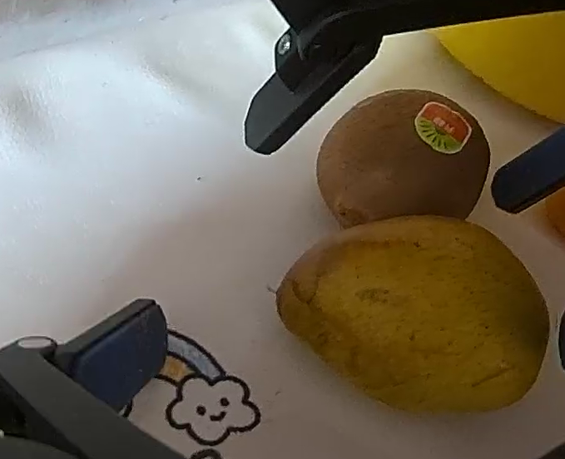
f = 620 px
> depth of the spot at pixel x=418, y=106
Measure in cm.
19.1 cm.
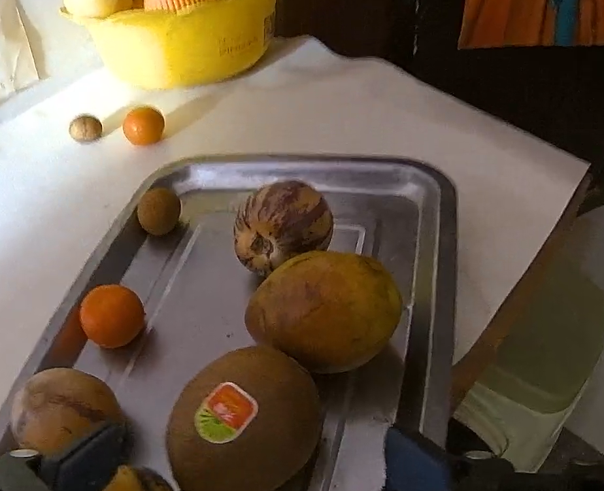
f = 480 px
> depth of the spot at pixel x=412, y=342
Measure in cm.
22.6 cm.
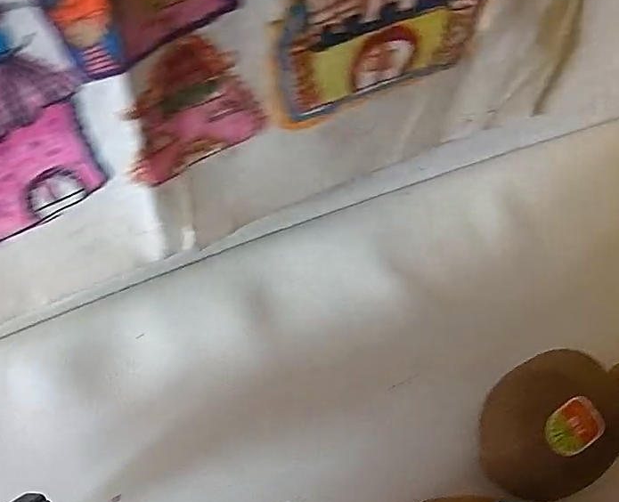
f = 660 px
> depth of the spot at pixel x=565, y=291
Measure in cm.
29.7 cm.
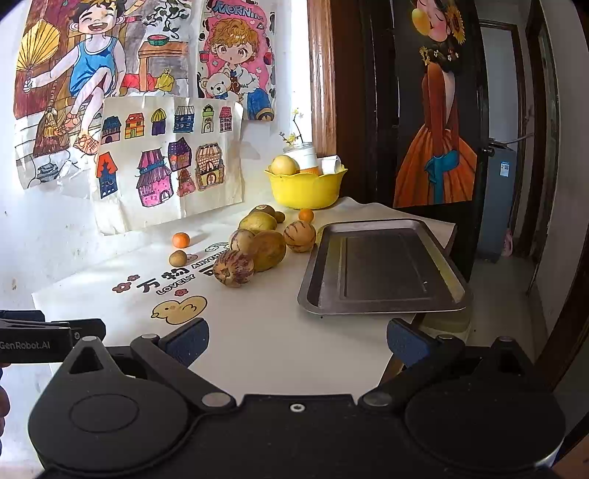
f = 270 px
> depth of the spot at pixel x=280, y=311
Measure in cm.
30.4 cm.
